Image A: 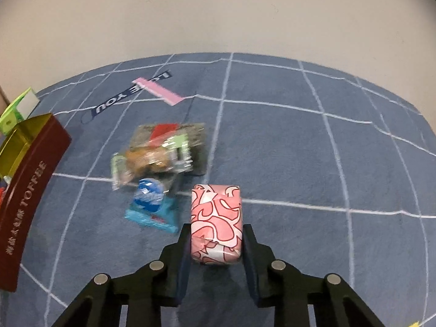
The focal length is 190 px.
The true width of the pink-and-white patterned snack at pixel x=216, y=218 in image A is 3.0 cm.
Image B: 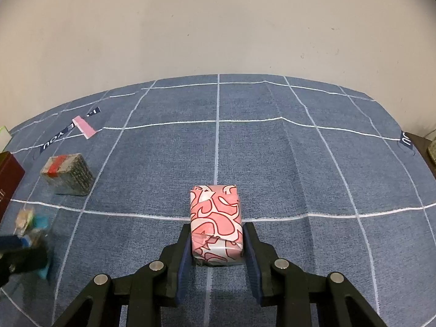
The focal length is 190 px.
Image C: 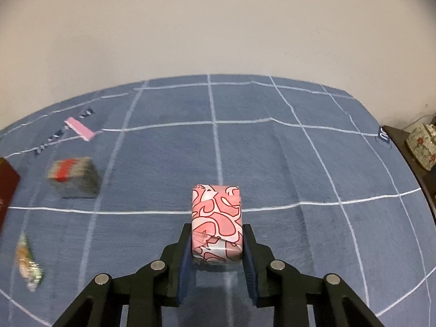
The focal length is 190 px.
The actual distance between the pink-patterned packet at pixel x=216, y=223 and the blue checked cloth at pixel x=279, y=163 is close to 11.7 cm.
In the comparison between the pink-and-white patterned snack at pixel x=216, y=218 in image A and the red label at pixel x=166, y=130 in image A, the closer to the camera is the pink-and-white patterned snack.
